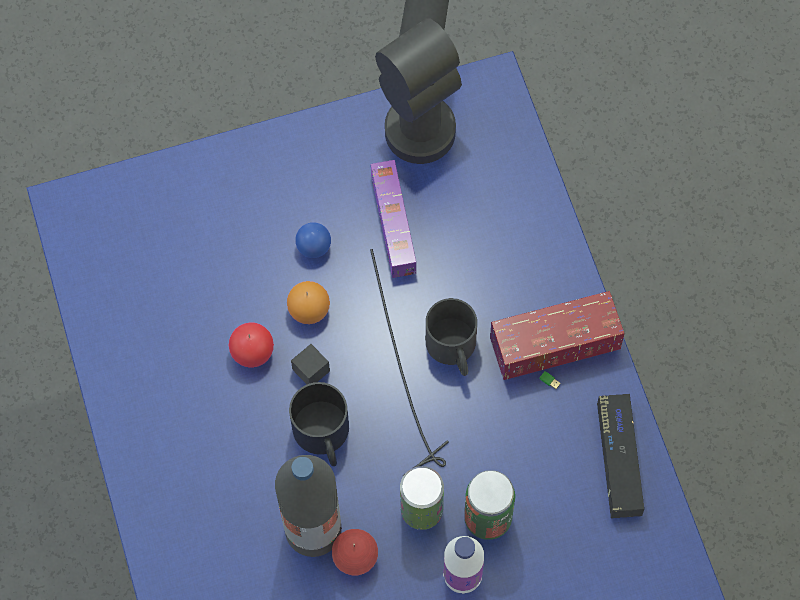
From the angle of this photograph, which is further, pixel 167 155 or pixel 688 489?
pixel 688 489

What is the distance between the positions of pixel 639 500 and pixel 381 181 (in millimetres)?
673

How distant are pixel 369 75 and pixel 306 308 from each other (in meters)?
1.232

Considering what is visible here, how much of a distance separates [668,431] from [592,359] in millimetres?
828

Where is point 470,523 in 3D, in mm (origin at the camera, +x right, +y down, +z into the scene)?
(107, 341, 3019)

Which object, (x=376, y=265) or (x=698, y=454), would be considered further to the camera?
(x=698, y=454)

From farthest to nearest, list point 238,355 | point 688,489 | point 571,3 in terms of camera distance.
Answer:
point 571,3
point 688,489
point 238,355

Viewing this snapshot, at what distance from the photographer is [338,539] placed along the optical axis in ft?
9.859

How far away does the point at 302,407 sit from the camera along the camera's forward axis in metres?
3.135

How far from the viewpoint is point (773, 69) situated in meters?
4.268

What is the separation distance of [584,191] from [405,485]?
135.0cm

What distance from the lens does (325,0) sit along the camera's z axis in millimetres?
4346

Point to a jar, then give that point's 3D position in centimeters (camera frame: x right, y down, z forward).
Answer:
(489, 505), at (13.3, 30.5, 294.0)

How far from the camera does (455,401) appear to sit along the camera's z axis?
3.146m

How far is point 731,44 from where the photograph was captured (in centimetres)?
429.3

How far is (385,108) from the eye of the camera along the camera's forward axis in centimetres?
335.2

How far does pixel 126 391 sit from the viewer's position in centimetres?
315.8

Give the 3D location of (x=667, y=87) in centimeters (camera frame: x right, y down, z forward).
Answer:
(57.5, -45.6, 425.3)
